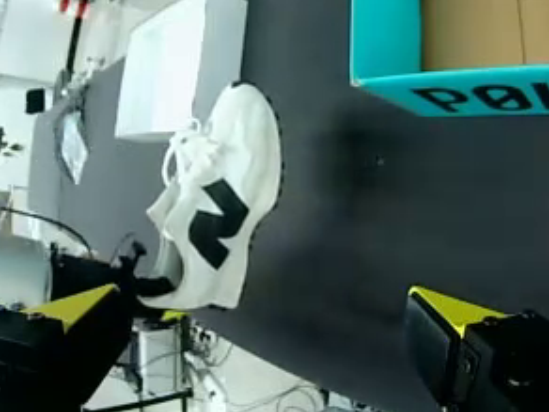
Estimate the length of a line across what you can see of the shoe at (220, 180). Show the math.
Actual size ~ 28.7 cm
Edges: (179, 308), (251, 84)
Size in the image = sqrt((251 - 179)**2 + (308 - 84)**2) = 235 px
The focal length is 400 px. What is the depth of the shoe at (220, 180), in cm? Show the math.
Distance = focal length * actual size / size in the image = 400 * 28.7 / 235 = 48.9 cm
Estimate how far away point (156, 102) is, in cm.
100.3
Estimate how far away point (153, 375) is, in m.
1.958
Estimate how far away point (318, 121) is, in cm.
61.0
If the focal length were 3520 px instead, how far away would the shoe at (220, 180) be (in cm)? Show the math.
Distance = focal length * actual size / size in the image = 3520 * 28.7 / 235 = 429.9 cm
